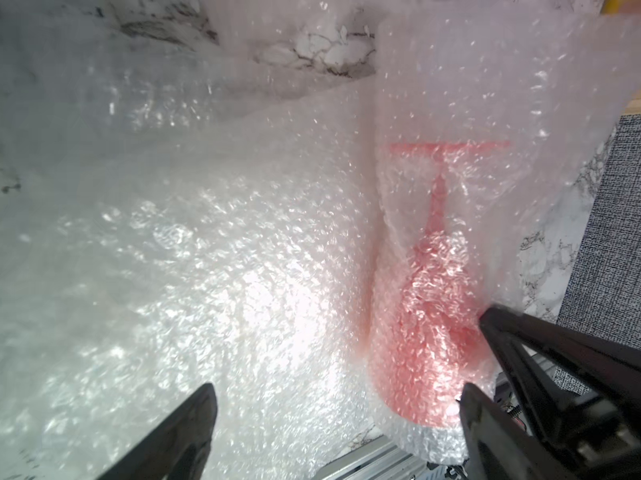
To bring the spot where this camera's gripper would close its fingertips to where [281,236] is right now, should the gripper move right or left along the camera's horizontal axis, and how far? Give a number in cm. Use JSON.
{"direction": "left", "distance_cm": 3.0}

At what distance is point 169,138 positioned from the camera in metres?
0.141

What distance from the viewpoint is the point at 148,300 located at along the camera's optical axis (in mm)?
154

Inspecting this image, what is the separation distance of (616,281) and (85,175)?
74.9 cm

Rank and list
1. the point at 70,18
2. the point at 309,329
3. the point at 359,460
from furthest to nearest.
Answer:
the point at 359,460 → the point at 309,329 → the point at 70,18

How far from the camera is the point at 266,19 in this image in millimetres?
148

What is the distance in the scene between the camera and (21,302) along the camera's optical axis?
0.130 metres

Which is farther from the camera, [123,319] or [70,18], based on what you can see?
[123,319]

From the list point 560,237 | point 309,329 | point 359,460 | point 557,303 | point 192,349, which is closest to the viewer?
point 192,349

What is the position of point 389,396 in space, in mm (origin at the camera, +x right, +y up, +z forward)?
(47, -100, 179)

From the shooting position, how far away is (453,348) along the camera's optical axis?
15.7 cm

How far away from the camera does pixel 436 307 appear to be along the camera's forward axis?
158mm

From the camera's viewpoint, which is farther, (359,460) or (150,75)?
(359,460)

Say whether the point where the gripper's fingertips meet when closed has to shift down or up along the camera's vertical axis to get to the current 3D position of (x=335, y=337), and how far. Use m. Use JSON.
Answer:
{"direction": "down", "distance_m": 0.025}

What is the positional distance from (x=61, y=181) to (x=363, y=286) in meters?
0.192

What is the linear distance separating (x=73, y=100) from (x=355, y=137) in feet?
0.484

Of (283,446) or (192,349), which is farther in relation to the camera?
(283,446)

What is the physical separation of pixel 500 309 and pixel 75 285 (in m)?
0.221

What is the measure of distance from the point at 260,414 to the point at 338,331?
0.085 meters

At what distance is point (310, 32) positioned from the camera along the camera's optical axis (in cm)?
16.0

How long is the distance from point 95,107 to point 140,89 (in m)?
0.020

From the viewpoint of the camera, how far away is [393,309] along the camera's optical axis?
0.175 metres

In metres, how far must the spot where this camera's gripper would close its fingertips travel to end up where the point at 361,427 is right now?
0.231

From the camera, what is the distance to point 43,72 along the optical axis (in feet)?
0.383

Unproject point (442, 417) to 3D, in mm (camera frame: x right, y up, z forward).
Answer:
(77, -105, 164)

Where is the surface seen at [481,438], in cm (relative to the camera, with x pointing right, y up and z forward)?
(4.4, -5.1, 7.0)

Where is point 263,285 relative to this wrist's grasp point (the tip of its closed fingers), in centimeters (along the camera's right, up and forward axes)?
(-4.2, 2.3, 8.9)
